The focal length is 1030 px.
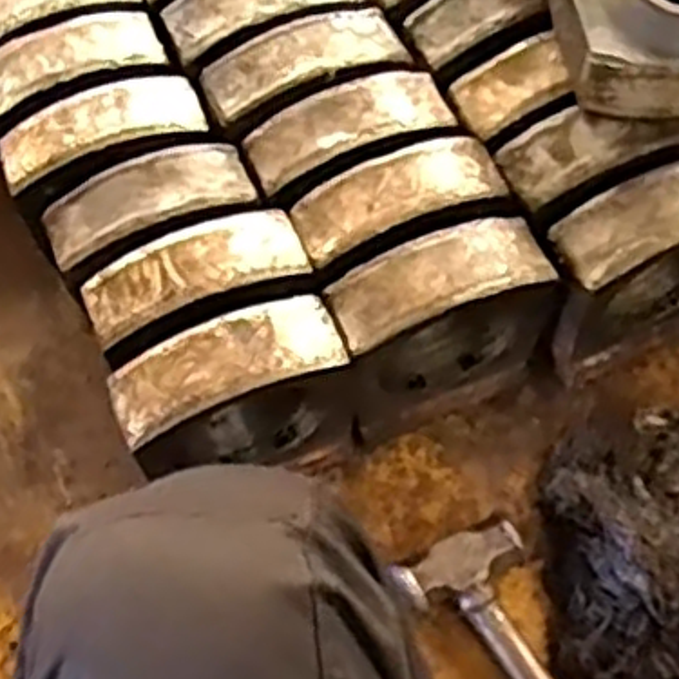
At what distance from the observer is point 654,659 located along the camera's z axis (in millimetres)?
772

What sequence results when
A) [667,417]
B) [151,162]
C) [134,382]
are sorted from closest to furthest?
[134,382], [151,162], [667,417]

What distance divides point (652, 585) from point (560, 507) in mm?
88

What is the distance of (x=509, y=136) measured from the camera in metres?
0.80

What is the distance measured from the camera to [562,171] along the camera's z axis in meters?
0.78

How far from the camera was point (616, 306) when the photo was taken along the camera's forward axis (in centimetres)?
85.4

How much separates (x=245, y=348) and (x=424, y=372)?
7.41 inches

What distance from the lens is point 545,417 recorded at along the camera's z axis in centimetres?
89.2

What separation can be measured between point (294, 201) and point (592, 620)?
386 millimetres

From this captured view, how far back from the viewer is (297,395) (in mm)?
814

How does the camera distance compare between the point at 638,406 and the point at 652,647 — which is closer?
the point at 652,647

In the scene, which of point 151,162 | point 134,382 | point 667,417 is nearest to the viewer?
point 134,382

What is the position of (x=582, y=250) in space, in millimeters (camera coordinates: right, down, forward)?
(177, -65, 755)

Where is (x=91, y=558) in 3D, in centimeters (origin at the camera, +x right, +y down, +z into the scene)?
(-8.0, 7.0, 33.3)

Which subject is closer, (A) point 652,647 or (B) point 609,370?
(A) point 652,647

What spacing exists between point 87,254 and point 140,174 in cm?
7.3

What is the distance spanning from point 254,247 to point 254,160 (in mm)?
97

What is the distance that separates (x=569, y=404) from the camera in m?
0.89

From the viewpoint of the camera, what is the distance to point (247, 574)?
32.0 centimetres

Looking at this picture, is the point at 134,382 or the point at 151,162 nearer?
the point at 134,382

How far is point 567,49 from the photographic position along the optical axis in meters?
0.81

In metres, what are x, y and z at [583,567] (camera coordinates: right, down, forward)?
(0.191, 0.178, 0.819)

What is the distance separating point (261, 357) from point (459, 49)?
32.4cm
